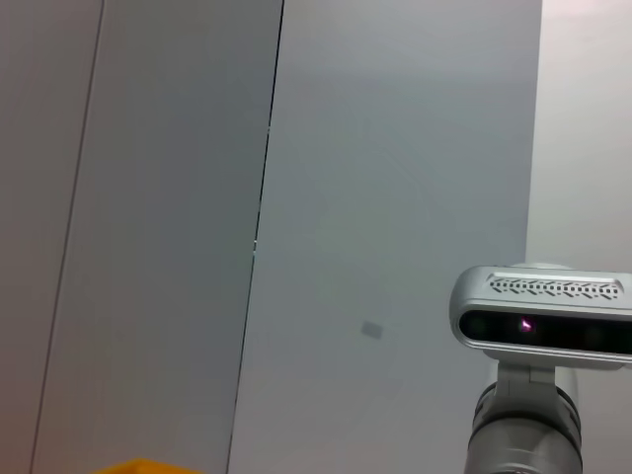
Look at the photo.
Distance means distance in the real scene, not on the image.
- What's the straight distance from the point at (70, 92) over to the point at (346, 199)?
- 48.1 cm.
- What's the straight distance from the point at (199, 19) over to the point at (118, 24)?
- 16.5 cm.
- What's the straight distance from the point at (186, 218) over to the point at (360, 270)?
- 29.6 cm.
